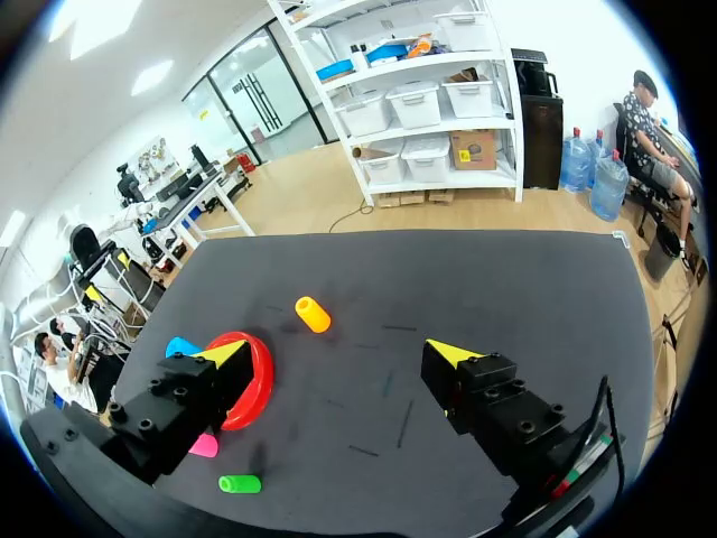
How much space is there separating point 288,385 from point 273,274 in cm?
24.1

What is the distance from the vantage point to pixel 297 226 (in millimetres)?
2004

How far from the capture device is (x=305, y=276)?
0.430 metres

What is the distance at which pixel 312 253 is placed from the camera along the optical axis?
467 mm

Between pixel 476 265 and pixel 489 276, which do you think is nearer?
pixel 489 276

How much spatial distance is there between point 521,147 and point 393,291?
128.4 cm

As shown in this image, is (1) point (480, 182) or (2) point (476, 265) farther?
(1) point (480, 182)

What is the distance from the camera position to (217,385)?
0.072 m

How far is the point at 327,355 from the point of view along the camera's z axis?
1.002 feet

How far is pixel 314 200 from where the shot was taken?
220.2cm

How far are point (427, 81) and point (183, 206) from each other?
6.255 feet

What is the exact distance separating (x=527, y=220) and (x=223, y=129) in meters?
4.807

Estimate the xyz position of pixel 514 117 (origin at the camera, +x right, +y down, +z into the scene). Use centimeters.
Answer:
(90.1, -76.7, 83.3)

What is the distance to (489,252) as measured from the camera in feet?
1.024

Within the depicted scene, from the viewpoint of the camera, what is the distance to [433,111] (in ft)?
3.329

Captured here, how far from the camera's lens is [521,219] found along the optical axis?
1103 mm

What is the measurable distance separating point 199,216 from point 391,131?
3.805m

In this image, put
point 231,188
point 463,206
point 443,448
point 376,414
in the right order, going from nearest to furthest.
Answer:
point 443,448
point 376,414
point 463,206
point 231,188

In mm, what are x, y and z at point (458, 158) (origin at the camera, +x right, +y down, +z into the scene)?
(746, -676, 1318)

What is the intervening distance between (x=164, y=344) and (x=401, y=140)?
5.675 ft

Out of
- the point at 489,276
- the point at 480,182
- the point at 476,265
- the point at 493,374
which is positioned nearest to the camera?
the point at 493,374

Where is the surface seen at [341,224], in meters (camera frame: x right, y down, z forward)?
(-0.026, -0.277, 1.758)

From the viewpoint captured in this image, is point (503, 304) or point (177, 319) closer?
point (503, 304)
